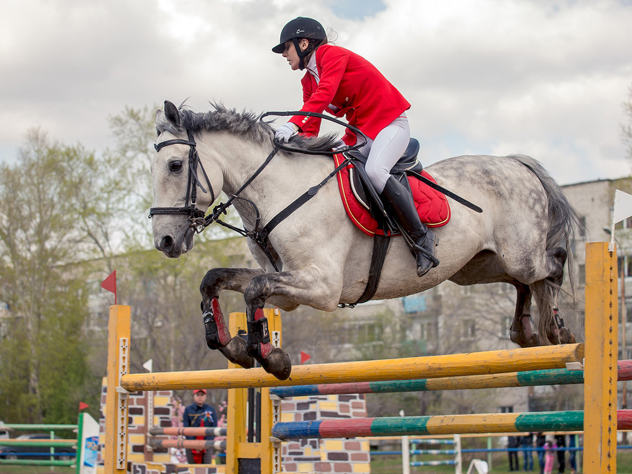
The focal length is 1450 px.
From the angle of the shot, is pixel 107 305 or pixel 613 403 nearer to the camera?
pixel 613 403

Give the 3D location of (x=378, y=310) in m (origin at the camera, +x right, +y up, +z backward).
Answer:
(3.14, -3.66, -72.57)

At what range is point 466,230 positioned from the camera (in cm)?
888

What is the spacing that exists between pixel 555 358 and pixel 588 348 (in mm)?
174

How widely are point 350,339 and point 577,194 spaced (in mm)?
12424

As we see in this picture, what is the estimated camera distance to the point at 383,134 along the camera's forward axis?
27.5 feet

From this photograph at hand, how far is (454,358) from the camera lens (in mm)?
6060

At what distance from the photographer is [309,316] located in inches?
2125

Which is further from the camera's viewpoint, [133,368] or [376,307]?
[376,307]

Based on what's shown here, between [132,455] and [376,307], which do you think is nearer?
[132,455]

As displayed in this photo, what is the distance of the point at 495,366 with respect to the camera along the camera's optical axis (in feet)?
18.9

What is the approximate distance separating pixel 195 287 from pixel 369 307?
88.2 feet

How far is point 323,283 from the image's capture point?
7473mm

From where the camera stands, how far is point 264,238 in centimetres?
788

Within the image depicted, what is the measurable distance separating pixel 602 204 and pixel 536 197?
180ft

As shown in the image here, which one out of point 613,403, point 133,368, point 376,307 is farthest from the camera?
point 376,307

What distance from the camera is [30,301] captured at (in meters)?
60.0

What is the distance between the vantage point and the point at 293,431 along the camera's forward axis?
852 cm

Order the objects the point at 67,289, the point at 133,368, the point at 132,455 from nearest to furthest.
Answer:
the point at 132,455 < the point at 133,368 < the point at 67,289

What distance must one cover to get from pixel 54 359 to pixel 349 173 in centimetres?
5388

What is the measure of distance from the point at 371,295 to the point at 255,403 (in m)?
1.95

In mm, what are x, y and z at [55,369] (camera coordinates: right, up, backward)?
(-11007, -5618, -61283)

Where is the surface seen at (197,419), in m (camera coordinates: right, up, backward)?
(-1.58, -2.43, -19.25)
